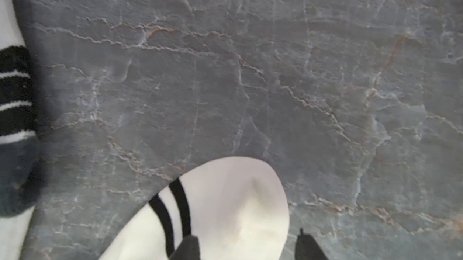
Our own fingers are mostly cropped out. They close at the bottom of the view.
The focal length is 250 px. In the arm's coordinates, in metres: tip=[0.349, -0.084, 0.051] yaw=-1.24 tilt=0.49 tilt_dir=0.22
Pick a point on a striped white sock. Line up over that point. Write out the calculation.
Striped white sock: pixel (231, 206)
Spot straight below the gripper: (238, 212)
Offset right in the picture ≈ -0.003 m
Offset up in the picture ≈ 0.003 m
Picture right, in the arm's axes = (cos(yaw), sin(yaw)) = (cos(-1.24), sin(-1.24)) = (0.325, -0.946)
Picture up, in the arm's axes = (-sin(yaw), cos(yaw)) = (0.946, 0.325)
Move = offset right × picture right + offset up × picture up = -0.003 × (0.325, -0.946) + 0.003 × (0.946, 0.325) = (0.002, 0.004) m
Target = tip + move = (0.349, -0.084) + (0.002, 0.004) = (0.351, -0.080) m
Length of the move = √(0.002² + 0.004²) = 0.004 m
Lined up already (within 0.02 m)? 0.004 < 0.02, so yes
